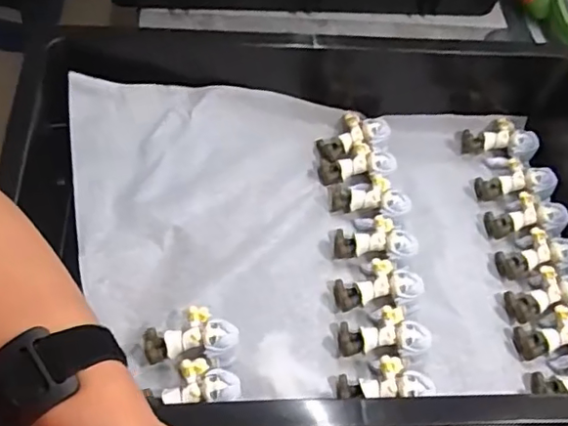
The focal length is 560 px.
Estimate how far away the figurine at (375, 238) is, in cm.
44.7
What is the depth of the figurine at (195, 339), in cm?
38.8
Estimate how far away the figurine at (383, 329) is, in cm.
40.5
